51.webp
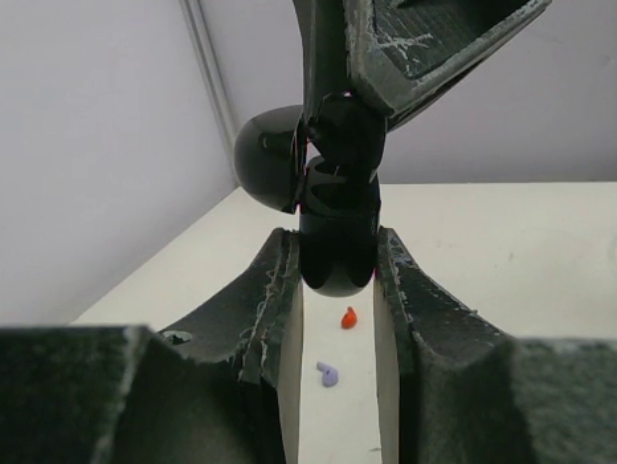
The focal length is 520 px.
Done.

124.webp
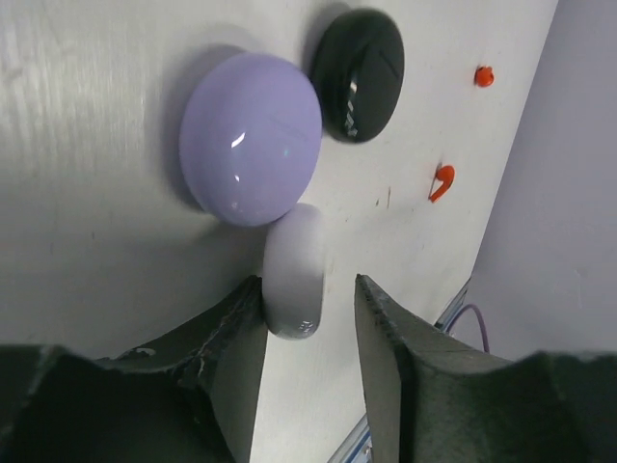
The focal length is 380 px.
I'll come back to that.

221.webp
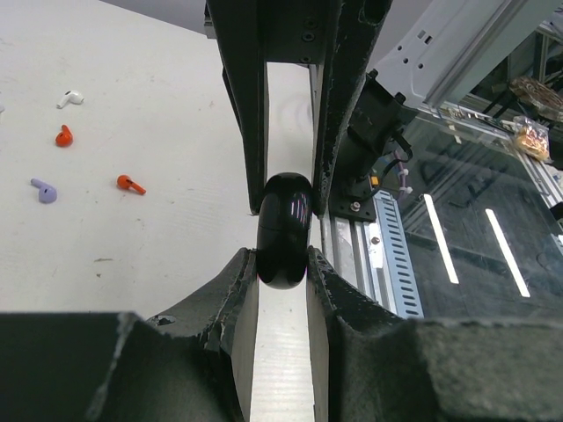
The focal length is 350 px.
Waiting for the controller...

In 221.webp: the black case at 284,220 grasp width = 2.0 cm
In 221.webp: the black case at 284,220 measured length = 4.6 cm
